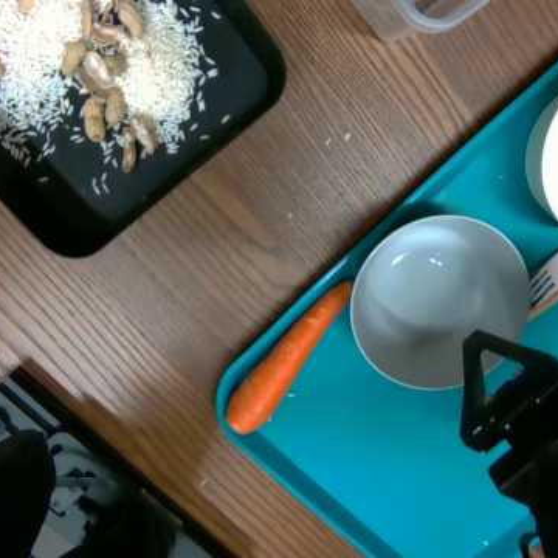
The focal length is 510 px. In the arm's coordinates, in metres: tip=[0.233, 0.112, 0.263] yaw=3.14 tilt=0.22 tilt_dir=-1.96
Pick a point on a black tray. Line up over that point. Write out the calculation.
Black tray: pixel (76, 217)
Spot straight below the gripper: (260, 232)
Error right in the picture: about -0.125 m
Error up in the picture: about 0.010 m
Picture right, in the arm's axes = (cos(yaw), sin(yaw)) = (cos(3.14), sin(3.14)) = (-1.000, 0.002)
Picture up, in the arm's axes = (-sin(yaw), cos(yaw)) = (-0.002, -1.000)
Move = error right * picture right + error up * picture up = -0.125 * (-1.000, 0.002) + 0.010 * (-0.002, -1.000) = (0.125, -0.010) m
Goal = tip + move = (0.233, 0.112) + (0.125, -0.010) = (0.358, 0.102) m
Distance to move = sqrt(0.125^2 + (-0.010)^2) = 0.125 m
Lined up before moving (within 0.02 m)? 0.125 >= 0.02, so no
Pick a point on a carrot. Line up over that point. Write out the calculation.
Carrot: pixel (258, 396)
Spot straight below the gripper: (260, 232)
Error right in the picture: about -0.003 m
Error up in the picture: about -0.114 m
Picture right, in the arm's axes = (cos(yaw), sin(yaw)) = (cos(3.14), sin(3.14)) = (-1.000, 0.002)
Picture up, in the arm's axes = (-sin(yaw), cos(yaw)) = (-0.002, -1.000)
Move = error right * picture right + error up * picture up = -0.003 * (-1.000, 0.002) + (-0.114) * (-0.002, -1.000) = (0.003, 0.114) m
Goal = tip + move = (0.233, 0.112) + (0.003, 0.114) = (0.236, 0.226) m
Distance to move = sqrt(0.003^2 + 0.114^2) = 0.114 m
Lined up before moving (within 0.02 m)? 0.114 >= 0.02, so no
